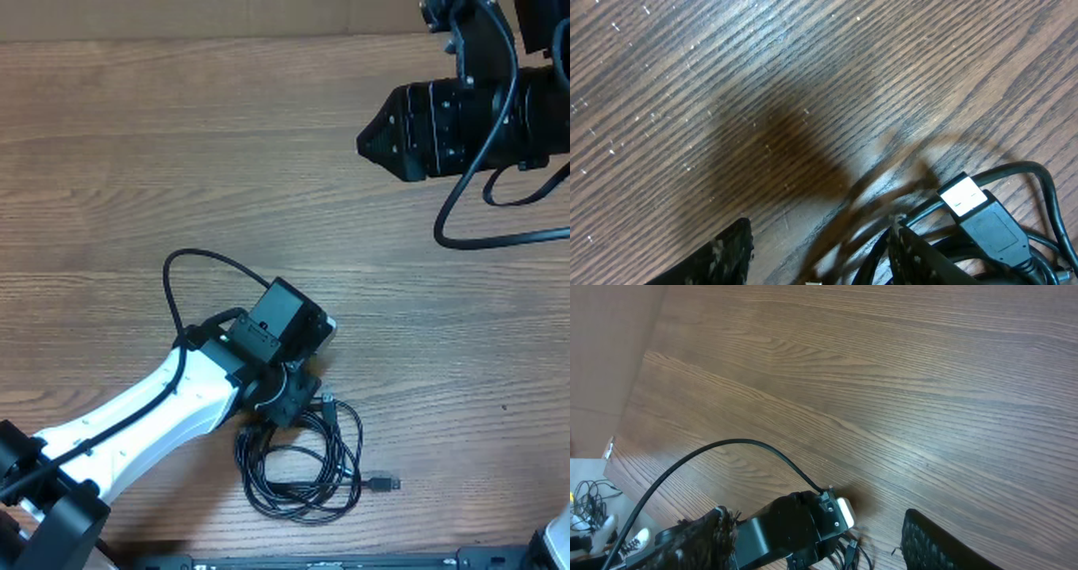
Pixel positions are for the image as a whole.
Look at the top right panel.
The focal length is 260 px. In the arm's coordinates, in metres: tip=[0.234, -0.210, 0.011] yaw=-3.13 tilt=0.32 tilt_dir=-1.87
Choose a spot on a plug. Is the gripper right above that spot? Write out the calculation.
Plug: pixel (983, 215)
Going straight down, the gripper lands at: (817, 210)
Error right in the picture ~ 0.056 m
Error up in the picture ~ 0.009 m
Picture right, in the arm's axes = (cos(yaw), sin(yaw)) = (cos(-3.13), sin(-3.13)) = (-1.000, -0.012)
Picture up, in the arm's axes = (-sin(yaw), cos(yaw)) = (0.012, -1.000)
Move = error right * picture right + error up * picture up = 0.056 * (-1.000, -0.012) + 0.009 * (0.012, -1.000) = (-0.056, -0.010) m
Target = tip + move = (0.234, -0.210) + (-0.056, -0.010) = (0.178, -0.220) m
Length of the move = sqrt((-0.056)**2 + (-0.010)**2) = 0.057 m
Lined up (within 0.02 m)? 0.057 >= 0.02, so no
